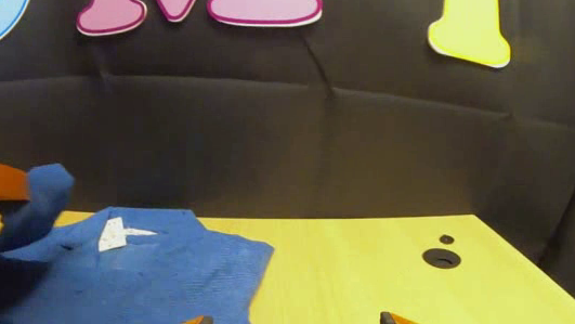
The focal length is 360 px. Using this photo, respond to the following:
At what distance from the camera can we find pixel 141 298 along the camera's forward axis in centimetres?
30.2

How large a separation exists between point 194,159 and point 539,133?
0.604m

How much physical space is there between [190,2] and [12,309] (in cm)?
47.3

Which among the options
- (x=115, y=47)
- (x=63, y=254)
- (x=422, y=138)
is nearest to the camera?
(x=63, y=254)

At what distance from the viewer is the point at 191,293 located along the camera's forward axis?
1.027 feet

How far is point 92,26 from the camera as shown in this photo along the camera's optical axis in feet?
1.359

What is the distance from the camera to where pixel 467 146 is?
0.516 metres

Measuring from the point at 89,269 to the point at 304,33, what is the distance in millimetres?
439

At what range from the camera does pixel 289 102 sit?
1.562ft

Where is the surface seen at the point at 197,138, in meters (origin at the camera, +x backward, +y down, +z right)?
(-0.492, -0.040, -0.131)

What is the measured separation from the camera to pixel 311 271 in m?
0.388

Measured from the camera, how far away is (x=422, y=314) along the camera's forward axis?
0.299m

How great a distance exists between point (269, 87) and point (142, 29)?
0.675 feet

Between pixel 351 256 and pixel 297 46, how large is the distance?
32.4 centimetres

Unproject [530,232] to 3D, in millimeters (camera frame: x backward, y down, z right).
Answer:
(-597, 162, 522)

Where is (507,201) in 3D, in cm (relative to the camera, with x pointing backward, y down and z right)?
(-56.4, 7.8, 42.1)

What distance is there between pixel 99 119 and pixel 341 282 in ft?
1.415

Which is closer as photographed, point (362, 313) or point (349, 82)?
point (362, 313)

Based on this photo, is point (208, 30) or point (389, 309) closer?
point (389, 309)

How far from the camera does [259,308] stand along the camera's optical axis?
1.030 ft

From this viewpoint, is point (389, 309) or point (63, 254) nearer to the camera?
point (389, 309)

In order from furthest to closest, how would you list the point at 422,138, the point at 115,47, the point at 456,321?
the point at 422,138 → the point at 115,47 → the point at 456,321

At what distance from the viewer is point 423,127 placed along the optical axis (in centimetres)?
49.9
